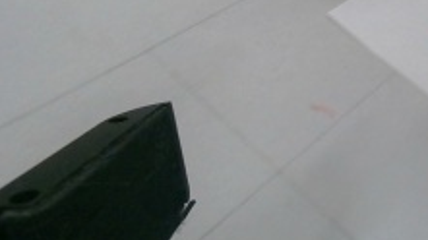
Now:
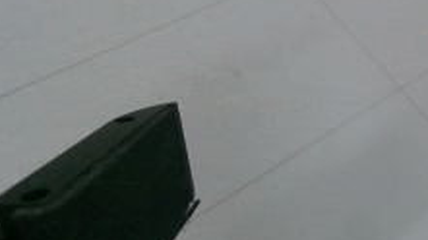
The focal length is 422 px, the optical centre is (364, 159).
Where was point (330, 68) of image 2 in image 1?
[198, 160]
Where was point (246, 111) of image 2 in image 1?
hidden
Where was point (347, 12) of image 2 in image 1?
[214, 92]
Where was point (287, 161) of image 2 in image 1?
out of view
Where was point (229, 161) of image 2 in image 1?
out of view
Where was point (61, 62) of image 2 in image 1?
out of view
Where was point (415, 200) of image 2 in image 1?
out of view
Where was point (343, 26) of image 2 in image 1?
[211, 108]
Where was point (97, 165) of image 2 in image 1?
on the gripper
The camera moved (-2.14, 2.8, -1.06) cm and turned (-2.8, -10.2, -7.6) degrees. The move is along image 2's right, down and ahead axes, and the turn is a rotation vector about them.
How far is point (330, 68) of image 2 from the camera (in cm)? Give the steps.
In image 1: (198, 160)
Lens distortion: small
With the camera's turn undone = (198, 160) rotated by (2.8, 10.2, 7.6) degrees = (282, 124)
Shift in y = 124 - 68 = 56 px
Pixels from centre = 124 - 159 = -35 px
Depth = (focal length · move down - pixels from centre · move ahead) / shift = (422 · 2.8 - (-35) · (-1.06)) / 56 = (1181.6 - 37.1) / 56 = 1144.5 / 56 = 20.4 cm
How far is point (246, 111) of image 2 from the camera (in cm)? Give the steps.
In image 1: hidden, so can't triangulate
Depth ≈ 19.1 cm
